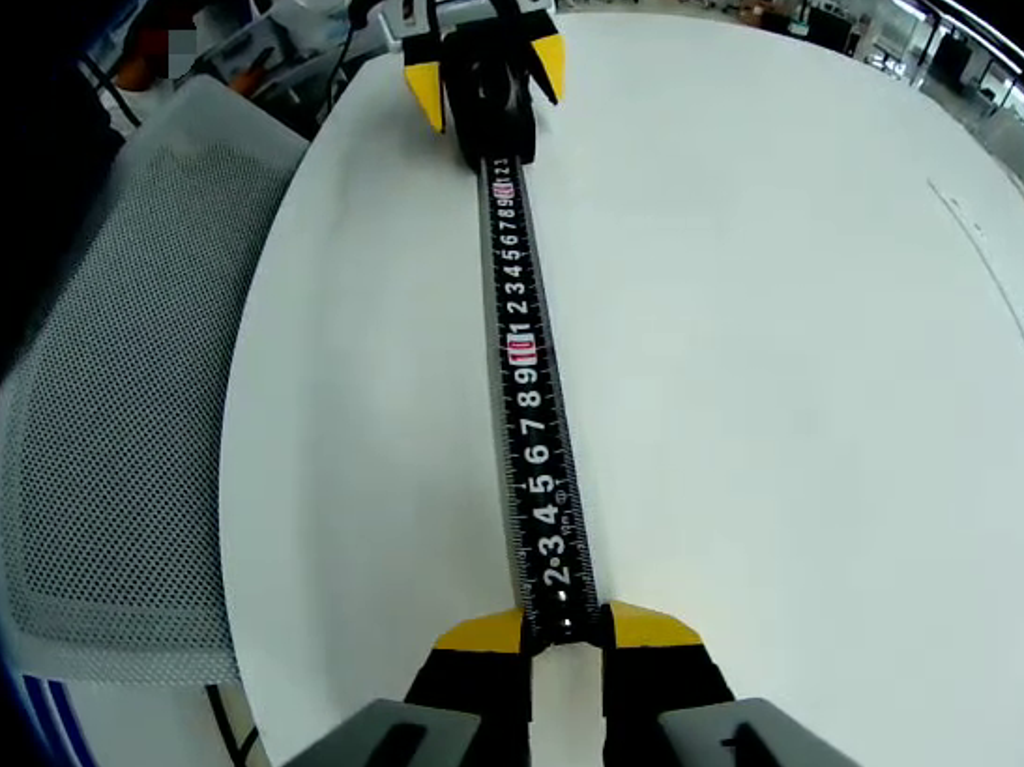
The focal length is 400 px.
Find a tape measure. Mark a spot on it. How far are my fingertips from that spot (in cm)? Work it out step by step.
Where the fingertips would meet: pixel (582, 603), depth ≈ 12.5 cm
Tape measure: pixel (547, 526), depth ≈ 11.9 cm
Ahead = object depth − fingertip depth = 11.9 − 12.5 = -0.6 cm
Right of the fingertips ≈ -1.1 cm
Down from the fingertips ≈ -3.0 cm
Straight-line distance = √(ahead² + right² + down²) = √((-0.6)² + (-1.1)² + (-3.0)²) = 3.3 cm
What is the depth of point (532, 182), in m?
0.192
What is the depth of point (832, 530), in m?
0.131
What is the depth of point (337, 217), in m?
0.196
